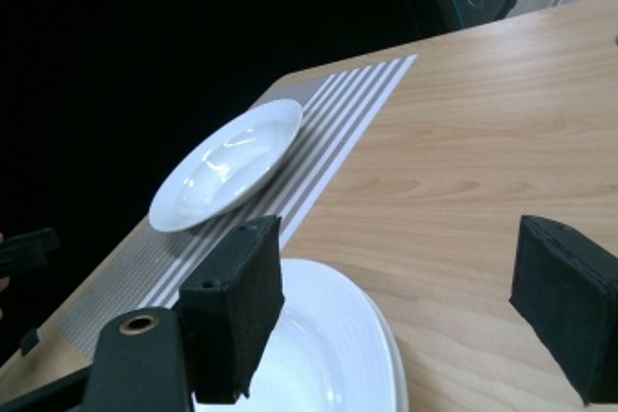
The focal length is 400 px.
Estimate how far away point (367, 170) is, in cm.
35.6
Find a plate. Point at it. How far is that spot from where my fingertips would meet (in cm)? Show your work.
Where the fingertips would meet: pixel (397, 241), depth ≈ 11.2 cm
Plate: pixel (230, 164), depth ≈ 50.5 cm
Ahead = object depth − fingertip depth = 50.5 − 11.2 = 39.3 cm
Right of the fingertips ≈ -18.1 cm
Down from the fingertips ≈ -7.5 cm
Distance = √(ahead² + right² + down²) = √(39.3² + (-18.1)² + (-7.5)²) = 43.9 cm
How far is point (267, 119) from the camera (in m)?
0.490
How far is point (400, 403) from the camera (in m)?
0.155
